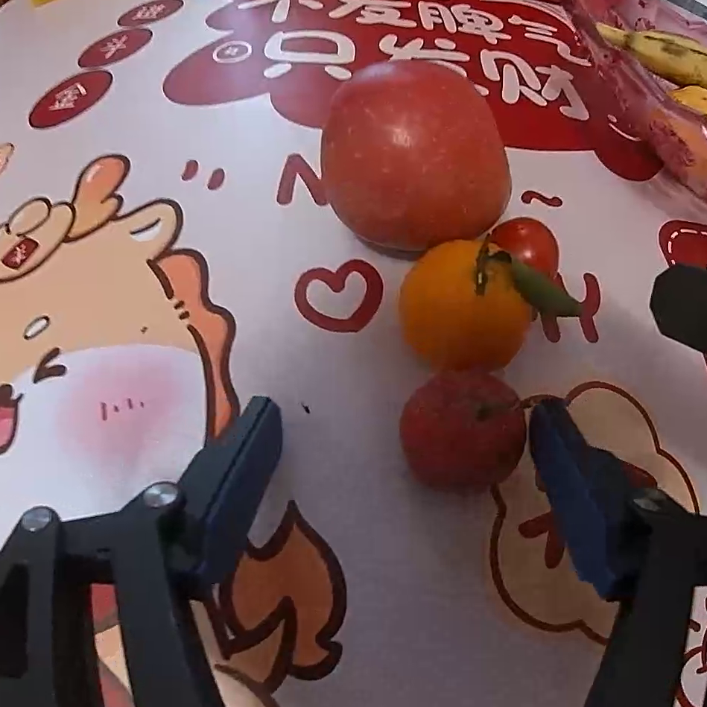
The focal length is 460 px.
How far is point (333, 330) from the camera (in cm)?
14.7
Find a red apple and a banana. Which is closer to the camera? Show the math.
Red apple: pixel (412, 153), depth ≈ 12.2 cm
Banana: pixel (677, 58), depth ≈ 19.8 cm
Compare the depths: 12.2 < 19.8
Closer to the camera: red apple
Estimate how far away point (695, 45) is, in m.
0.20
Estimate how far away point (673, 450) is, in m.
0.14
